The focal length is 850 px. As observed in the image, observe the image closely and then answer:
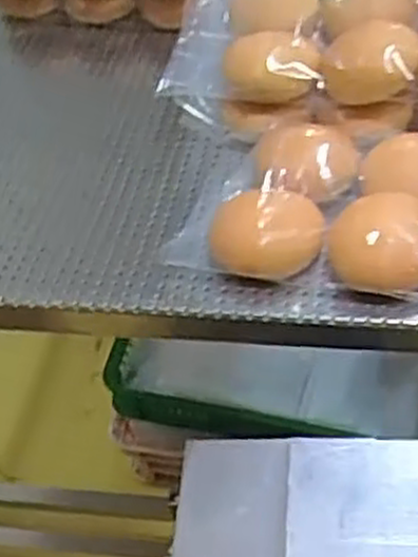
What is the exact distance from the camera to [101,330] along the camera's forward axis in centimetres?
78.7

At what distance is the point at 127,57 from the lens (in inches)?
43.31

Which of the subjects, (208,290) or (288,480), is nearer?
(288,480)

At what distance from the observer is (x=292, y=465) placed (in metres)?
0.679

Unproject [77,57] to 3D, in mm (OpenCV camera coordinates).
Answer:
(-167, -283, 1113)

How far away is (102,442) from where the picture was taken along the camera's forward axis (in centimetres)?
181.0

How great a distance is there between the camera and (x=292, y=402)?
147.5 centimetres

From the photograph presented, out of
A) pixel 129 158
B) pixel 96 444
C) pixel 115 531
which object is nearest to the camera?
pixel 129 158

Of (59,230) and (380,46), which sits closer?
(380,46)

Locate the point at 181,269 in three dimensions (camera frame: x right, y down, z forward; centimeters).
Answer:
(-2.4, -0.8, 76.1)

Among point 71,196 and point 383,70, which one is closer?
point 383,70

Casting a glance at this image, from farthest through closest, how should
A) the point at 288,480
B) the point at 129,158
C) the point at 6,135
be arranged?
the point at 6,135 > the point at 129,158 > the point at 288,480

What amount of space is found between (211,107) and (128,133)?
10.3 centimetres

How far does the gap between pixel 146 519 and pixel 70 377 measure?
42.5 centimetres

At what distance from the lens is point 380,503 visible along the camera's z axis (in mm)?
643

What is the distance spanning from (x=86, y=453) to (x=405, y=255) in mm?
1258

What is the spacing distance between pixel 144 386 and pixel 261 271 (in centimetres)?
81.7

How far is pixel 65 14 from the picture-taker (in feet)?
3.502

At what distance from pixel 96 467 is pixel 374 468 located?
1247mm

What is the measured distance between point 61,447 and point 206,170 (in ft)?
3.498

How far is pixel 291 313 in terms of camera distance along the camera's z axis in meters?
0.722

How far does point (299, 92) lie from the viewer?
32.90 inches

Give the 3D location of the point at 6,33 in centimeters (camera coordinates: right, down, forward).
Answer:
(-25.5, -31.1, 111.1)
